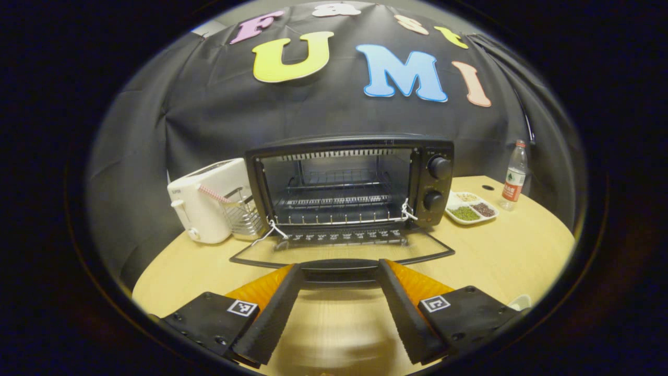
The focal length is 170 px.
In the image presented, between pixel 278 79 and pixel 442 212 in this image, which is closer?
pixel 442 212

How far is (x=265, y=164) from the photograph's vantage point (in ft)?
0.885

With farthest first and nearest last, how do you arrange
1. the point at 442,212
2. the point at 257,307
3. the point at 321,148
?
the point at 442,212, the point at 321,148, the point at 257,307

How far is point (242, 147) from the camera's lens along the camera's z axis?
1.821 feet

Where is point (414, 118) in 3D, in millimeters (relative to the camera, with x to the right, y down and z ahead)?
(300, -311, 522)

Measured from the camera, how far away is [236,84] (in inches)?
17.26

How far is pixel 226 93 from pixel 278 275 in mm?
727

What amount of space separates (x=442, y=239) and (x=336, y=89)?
0.593 meters

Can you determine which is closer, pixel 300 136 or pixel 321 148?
pixel 321 148

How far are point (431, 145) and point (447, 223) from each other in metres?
0.217

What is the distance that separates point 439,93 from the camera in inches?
18.41

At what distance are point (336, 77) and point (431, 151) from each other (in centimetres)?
47.1

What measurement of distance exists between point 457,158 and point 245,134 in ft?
2.892

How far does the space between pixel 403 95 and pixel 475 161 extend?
19.17 inches

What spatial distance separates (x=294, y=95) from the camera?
0.483 m

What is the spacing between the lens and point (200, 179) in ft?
0.840

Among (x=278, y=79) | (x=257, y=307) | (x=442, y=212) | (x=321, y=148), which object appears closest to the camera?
(x=257, y=307)

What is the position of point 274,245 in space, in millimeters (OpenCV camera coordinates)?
(-128, 129, 319)

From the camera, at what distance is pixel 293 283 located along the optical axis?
0.366ft

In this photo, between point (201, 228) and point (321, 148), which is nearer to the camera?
point (321, 148)

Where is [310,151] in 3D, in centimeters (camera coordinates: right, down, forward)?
(-3.7, -6.7, 24.3)

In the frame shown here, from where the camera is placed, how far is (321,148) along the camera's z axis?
0.239 m

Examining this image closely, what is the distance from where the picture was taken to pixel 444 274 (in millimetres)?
188
